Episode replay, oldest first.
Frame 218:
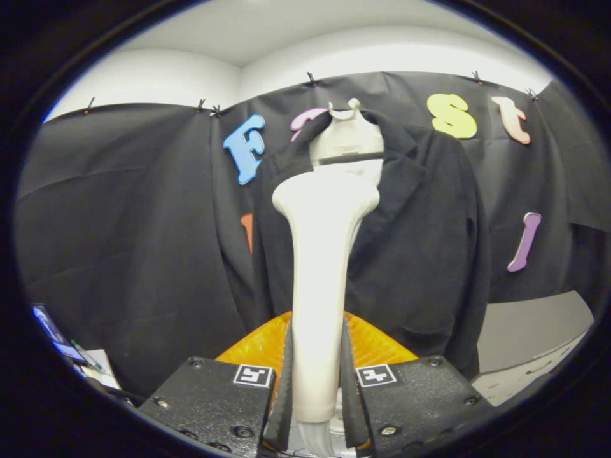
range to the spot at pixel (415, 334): 26.0 cm
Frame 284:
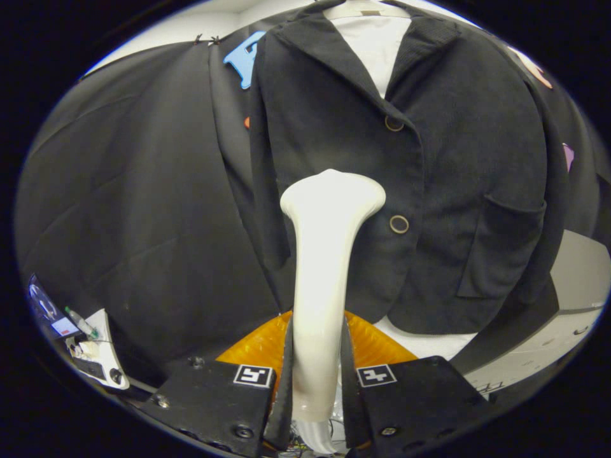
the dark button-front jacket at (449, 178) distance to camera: 16.4 cm
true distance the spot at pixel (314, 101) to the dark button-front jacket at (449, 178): 17.8 cm
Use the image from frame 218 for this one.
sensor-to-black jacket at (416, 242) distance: 27.3 cm
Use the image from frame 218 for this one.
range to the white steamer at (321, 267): 12.5 cm
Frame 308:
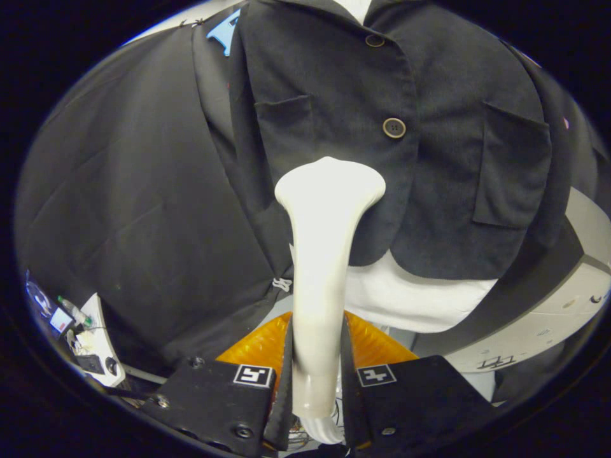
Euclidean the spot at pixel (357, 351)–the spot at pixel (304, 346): 3.2 cm
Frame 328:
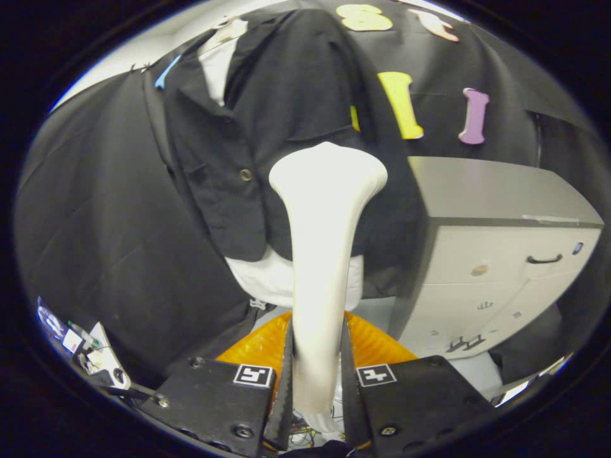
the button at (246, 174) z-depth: 28.0 cm
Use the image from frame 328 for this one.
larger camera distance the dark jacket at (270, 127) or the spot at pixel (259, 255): The spot at pixel (259, 255)
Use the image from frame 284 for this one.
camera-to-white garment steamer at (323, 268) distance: 12.5 cm
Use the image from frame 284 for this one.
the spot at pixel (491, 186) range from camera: 13.9 cm
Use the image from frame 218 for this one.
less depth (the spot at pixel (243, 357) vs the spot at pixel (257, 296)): The spot at pixel (243, 357)
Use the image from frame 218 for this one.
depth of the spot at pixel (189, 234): 82.5 cm
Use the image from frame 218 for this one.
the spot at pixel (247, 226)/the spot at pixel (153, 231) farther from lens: The spot at pixel (247, 226)
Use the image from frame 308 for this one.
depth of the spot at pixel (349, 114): 16.1 cm
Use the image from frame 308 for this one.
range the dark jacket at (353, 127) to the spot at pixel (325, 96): 4.9 cm
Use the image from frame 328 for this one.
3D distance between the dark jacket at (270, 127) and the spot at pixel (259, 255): 24.6 cm
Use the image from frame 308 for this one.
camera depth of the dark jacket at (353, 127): 16.6 cm
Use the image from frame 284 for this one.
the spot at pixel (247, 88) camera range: 60.8 cm
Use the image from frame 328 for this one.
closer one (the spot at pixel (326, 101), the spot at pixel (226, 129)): The spot at pixel (326, 101)
